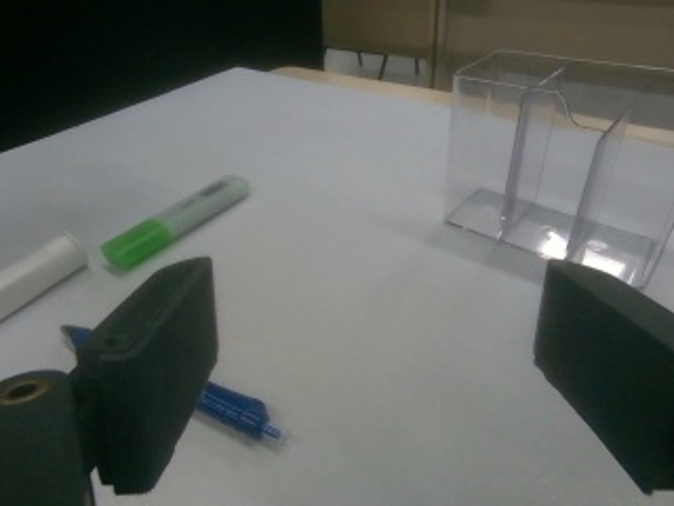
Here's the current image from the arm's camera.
does the spot at x=474, y=127 sit closer to the lens than the spot at x=601, y=340 does
Return a boolean.
false
Depth of the spot at x=348, y=104 from the viewer? Use a full sentence.
The spot at x=348, y=104 lies at roughly 51.7 cm from the camera.
Which has the larger distance to the camera, the spot at x=656, y=344 or the spot at x=411, y=264? Use a full sentence.
Of the spot at x=656, y=344 and the spot at x=411, y=264, the one farther from the camera is the spot at x=411, y=264.
Is the spot at x=658, y=325 farther from the camera than the spot at x=264, y=300, or is it the other way around? Use a full sentence.
Of the spot at x=658, y=325 and the spot at x=264, y=300, the one with the larger depth is the spot at x=264, y=300.
How far do you reckon the spot at x=656, y=344 is from the spot at x=348, y=104? Use a full sentence.
As the crow flies, the spot at x=656, y=344 to the spot at x=348, y=104 is 48.6 cm.
Kindly provide the distance between the spot at x=601, y=340 and the spot at x=474, y=127. Use a full sentence.
The spot at x=474, y=127 lies at a distance from the spot at x=601, y=340 of about 21.6 cm.
